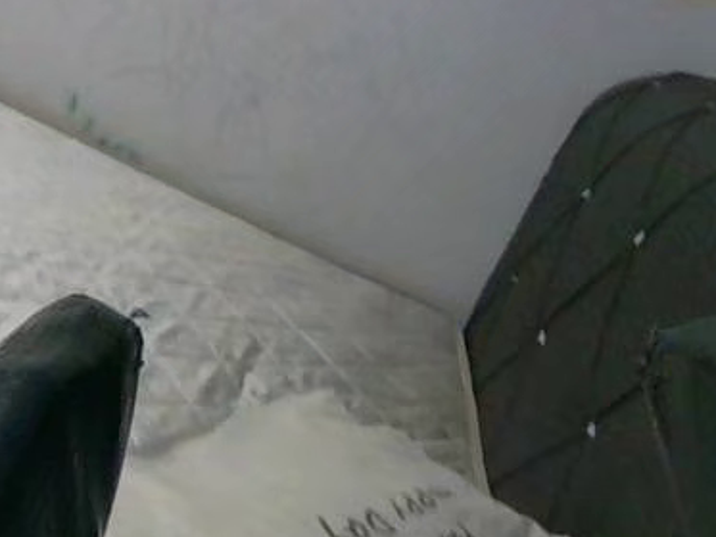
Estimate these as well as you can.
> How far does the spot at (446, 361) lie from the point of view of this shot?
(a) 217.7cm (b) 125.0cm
b
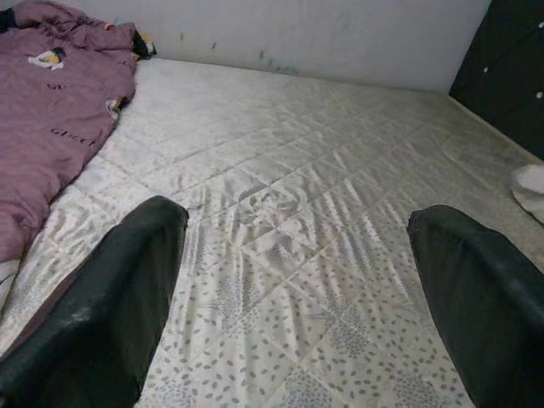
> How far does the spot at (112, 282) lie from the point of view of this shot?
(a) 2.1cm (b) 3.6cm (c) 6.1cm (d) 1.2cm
c
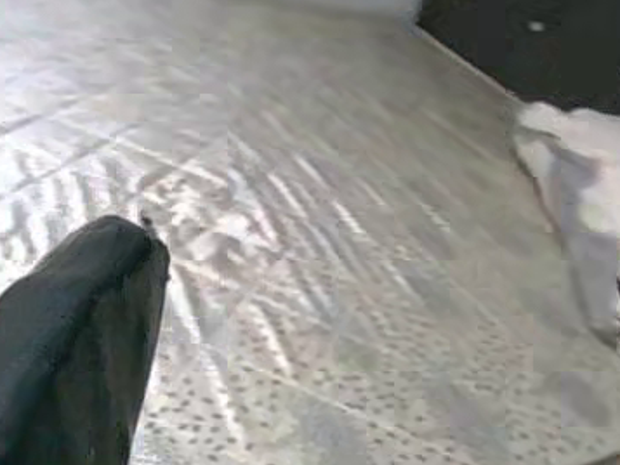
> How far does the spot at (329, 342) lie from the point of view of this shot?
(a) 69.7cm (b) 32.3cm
a
